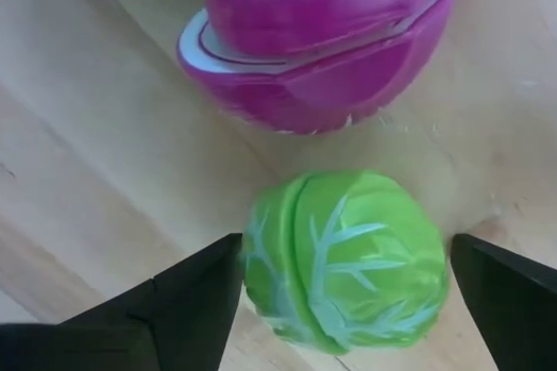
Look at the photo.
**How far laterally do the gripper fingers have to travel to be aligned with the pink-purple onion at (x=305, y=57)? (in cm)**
left by 1.4 centimetres

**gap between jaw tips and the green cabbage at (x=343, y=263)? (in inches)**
1.3 inches

